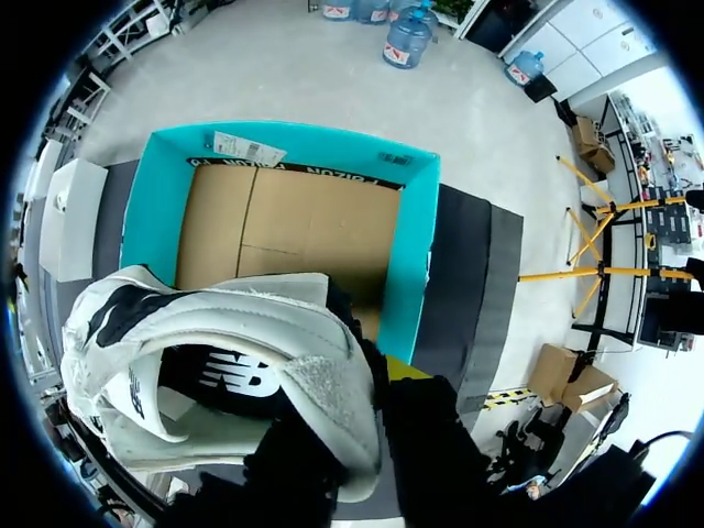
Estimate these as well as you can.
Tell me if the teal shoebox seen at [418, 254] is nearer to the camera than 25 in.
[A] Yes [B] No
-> A
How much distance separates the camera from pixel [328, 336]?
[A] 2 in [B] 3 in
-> B
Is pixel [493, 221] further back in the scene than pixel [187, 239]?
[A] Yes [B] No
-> A
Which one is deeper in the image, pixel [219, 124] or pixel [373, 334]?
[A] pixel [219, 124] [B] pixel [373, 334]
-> B
